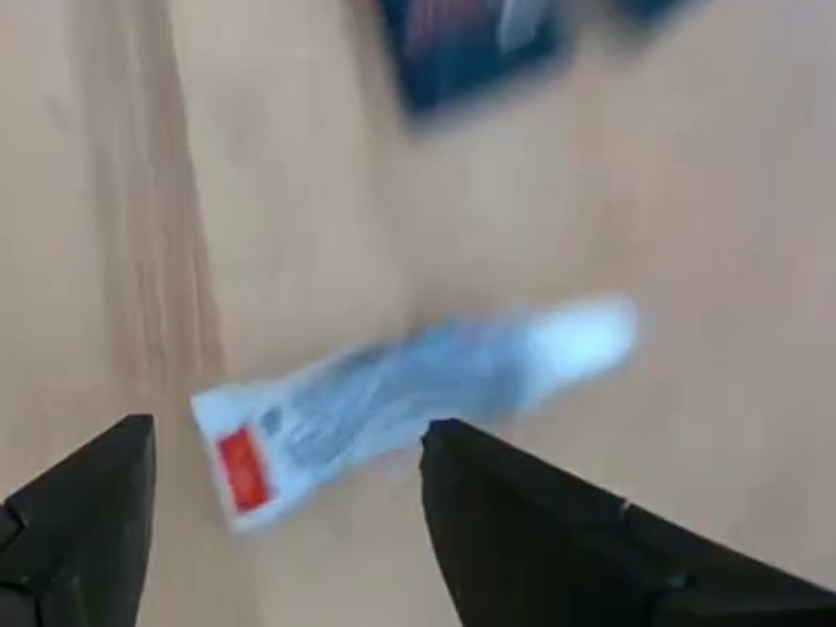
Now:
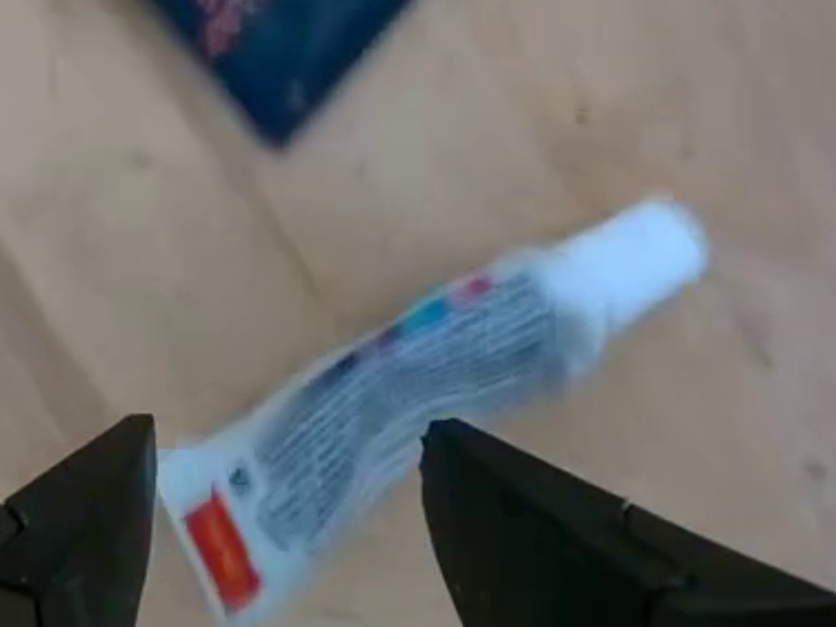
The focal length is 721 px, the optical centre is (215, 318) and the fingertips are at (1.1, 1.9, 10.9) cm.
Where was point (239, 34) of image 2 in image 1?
[429, 51]
